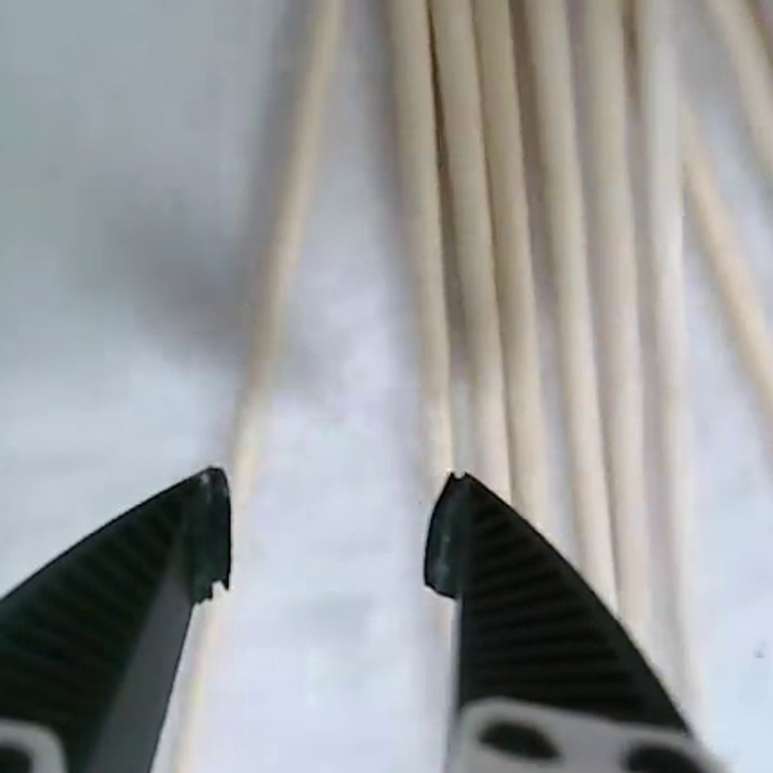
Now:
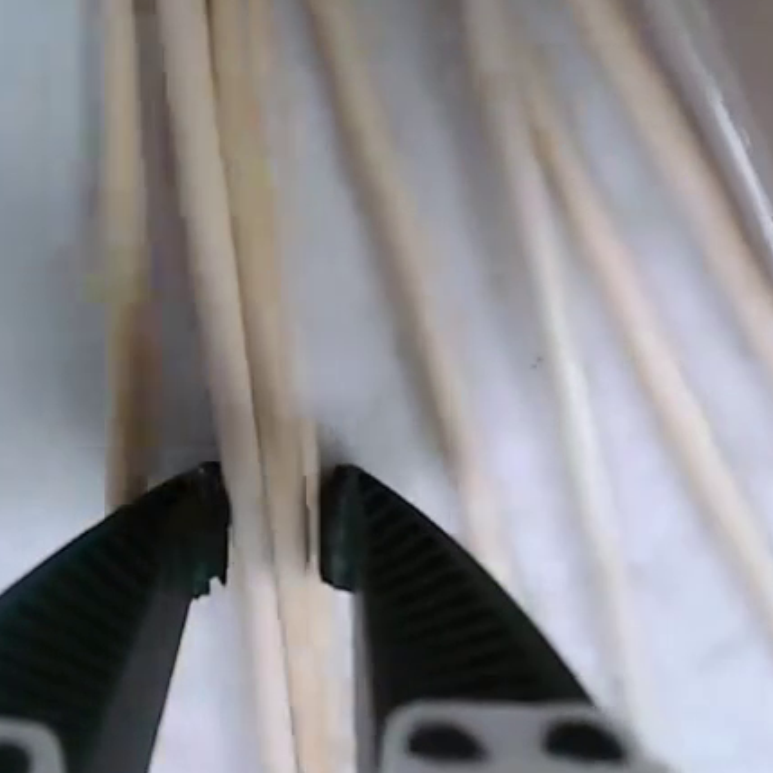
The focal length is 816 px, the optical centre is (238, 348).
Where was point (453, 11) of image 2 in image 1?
out of view
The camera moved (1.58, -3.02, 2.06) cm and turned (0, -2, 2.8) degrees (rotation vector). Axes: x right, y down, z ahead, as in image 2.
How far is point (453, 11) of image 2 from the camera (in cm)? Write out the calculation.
Match in image 1: out of view, so can't triangulate
Depth by eye ≈ 13.2 cm
